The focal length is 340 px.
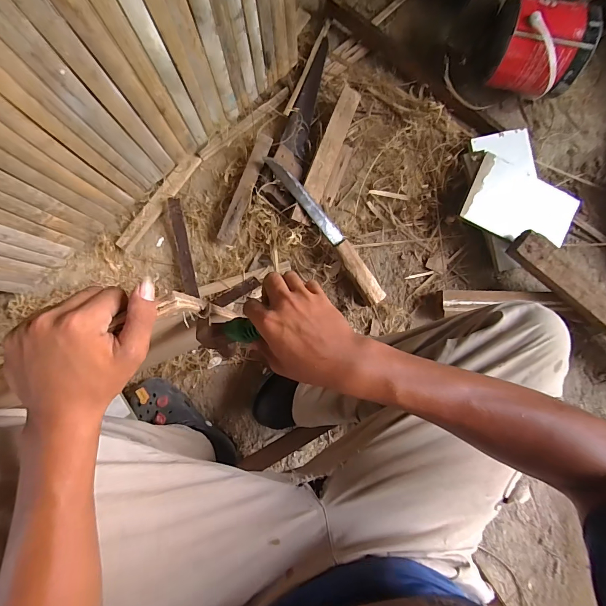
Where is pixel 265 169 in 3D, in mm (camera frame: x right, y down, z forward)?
(-81, -285, 732)

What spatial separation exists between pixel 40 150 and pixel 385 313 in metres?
0.665

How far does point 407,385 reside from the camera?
0.961 feet

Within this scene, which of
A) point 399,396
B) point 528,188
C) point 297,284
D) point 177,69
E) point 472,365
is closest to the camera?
point 399,396

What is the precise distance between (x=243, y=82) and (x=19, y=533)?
0.752m

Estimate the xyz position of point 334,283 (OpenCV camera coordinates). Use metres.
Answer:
(0.068, -0.044, 0.755)

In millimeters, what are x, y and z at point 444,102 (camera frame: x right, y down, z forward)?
(312, -441, 754)

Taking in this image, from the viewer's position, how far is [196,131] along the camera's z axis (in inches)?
27.46

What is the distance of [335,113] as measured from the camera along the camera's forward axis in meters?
0.739

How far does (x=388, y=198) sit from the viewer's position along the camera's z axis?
759 mm

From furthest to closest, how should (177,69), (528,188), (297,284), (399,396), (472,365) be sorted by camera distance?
(528,188) > (177,69) > (472,365) > (297,284) > (399,396)

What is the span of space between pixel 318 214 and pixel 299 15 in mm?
473

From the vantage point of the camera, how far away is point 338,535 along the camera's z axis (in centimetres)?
38.1

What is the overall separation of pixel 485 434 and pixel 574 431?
2.69 inches

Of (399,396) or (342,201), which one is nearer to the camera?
(399,396)

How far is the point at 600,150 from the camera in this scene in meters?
0.763

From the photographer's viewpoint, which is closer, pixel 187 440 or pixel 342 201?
pixel 187 440

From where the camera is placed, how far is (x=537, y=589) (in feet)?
2.288

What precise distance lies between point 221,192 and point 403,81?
48.8cm

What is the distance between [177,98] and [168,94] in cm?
2.5

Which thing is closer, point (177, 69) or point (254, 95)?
point (177, 69)

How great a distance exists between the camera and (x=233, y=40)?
23.13 inches

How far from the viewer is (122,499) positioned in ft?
1.083
